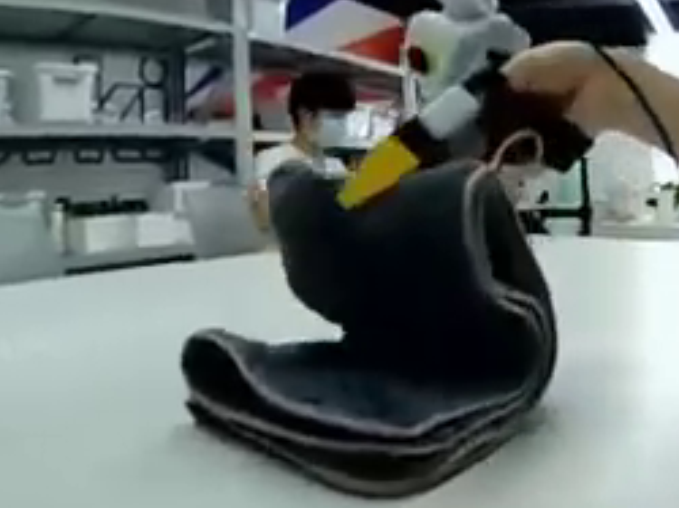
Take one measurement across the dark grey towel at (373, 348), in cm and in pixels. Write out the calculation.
Real size ≈ 18.2 cm
Opposite edges: (311, 475), (466, 164)
Size in pixels = √((466 − 311)² + (475 − 164)²) = 347 px
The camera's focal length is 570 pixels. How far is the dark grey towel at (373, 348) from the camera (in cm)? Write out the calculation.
Distance = focal length × real size ÷ size in pixels = 570 × 18.2 ÷ 347 = 29.9 cm
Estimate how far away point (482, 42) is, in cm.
33.9
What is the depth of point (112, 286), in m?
1.038
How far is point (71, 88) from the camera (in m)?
2.104
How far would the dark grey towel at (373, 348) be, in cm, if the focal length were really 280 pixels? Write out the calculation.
Distance = focal length × real size ÷ size in pixels = 280 × 18.2 ÷ 347 = 14.7 cm
